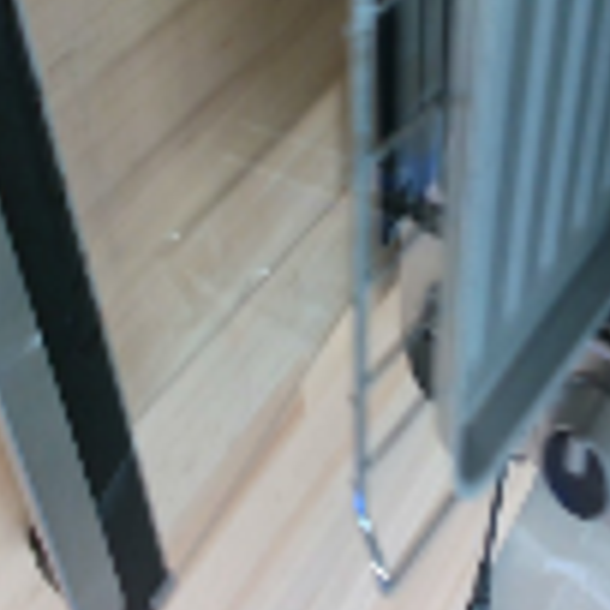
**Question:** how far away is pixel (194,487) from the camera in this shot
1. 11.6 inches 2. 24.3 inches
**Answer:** 1.

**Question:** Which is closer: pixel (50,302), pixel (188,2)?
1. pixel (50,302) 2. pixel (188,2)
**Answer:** 1.

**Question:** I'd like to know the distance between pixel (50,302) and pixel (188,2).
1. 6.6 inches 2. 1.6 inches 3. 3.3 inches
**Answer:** 3.

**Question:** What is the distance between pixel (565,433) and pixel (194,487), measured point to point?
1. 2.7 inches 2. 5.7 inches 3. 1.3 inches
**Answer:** 2.

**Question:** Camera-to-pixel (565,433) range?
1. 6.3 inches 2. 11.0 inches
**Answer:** 2.

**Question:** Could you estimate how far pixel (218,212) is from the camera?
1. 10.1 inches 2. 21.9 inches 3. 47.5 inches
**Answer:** 1.

